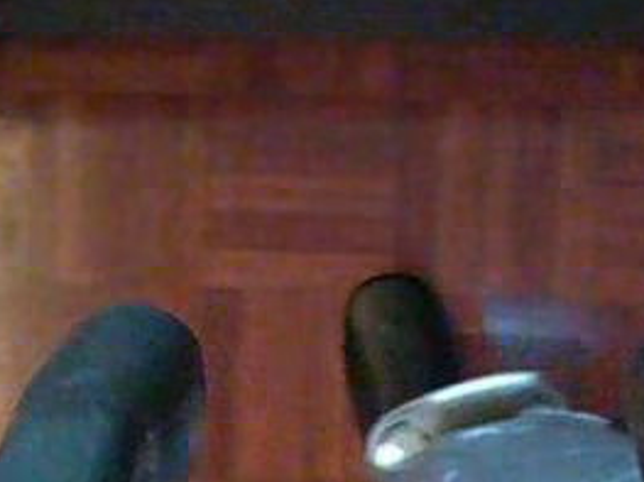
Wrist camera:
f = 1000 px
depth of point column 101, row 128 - 668 mm.
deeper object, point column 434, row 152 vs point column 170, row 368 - Point column 434, row 152.
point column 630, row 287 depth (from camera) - 642 mm.
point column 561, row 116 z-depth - 649 mm.
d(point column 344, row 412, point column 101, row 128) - 246 mm.
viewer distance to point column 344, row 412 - 654 mm.
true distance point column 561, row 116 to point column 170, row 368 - 591 mm.
